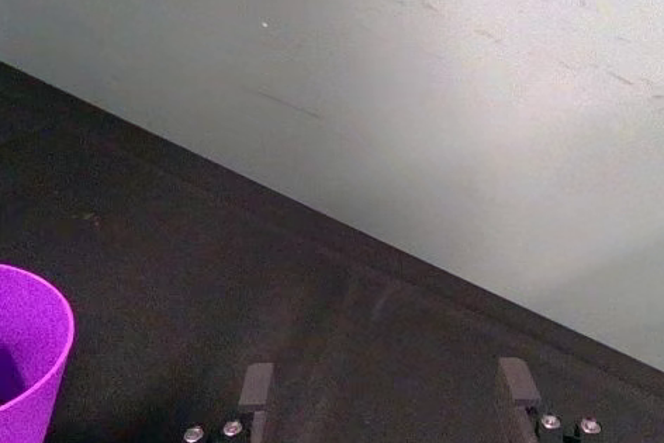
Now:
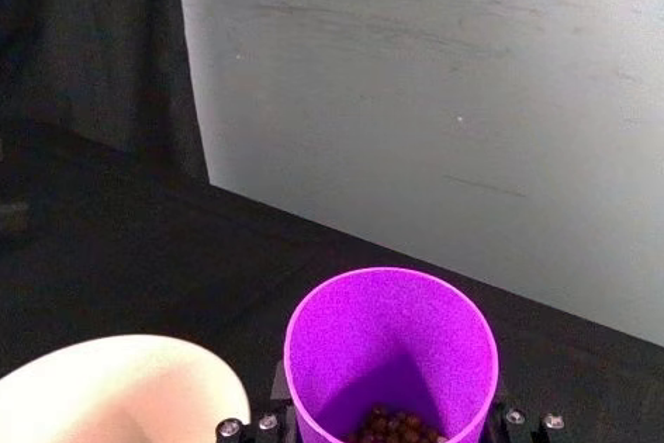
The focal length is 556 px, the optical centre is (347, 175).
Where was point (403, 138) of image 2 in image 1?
[200, 37]
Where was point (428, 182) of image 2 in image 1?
[222, 89]
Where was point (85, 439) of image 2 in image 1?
out of view
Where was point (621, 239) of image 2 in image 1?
[400, 171]
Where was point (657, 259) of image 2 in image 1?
[429, 194]
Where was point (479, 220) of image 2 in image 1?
[269, 137]
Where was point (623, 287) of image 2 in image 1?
[396, 219]
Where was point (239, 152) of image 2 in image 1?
[5, 25]
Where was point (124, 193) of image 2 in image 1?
out of view
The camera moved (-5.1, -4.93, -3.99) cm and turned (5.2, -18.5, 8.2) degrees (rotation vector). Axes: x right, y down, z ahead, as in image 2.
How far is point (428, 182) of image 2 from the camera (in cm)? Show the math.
Match in image 1: (222, 89)
Lens distortion: small
Without the rotation = (222, 89) rotated by (-5.2, 18.5, -8.2) degrees = (397, 147)
Parallax in y = 147 − 182 = -35 px
Pixels from centre = 147 − 175 = -28 px
Depth = (focal length × move down − pixels from centre × move ahead) / parallax = (556 × (-4.93) − (-28) × (-3.99)) / (-35) = (-2741.08 − 111.72) / (-35) = -2852.8 / (-35) = 81.5 cm
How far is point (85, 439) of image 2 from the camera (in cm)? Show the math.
Match in image 1: out of view, so can't triangulate
Depth by eye ≈ 29.5 cm
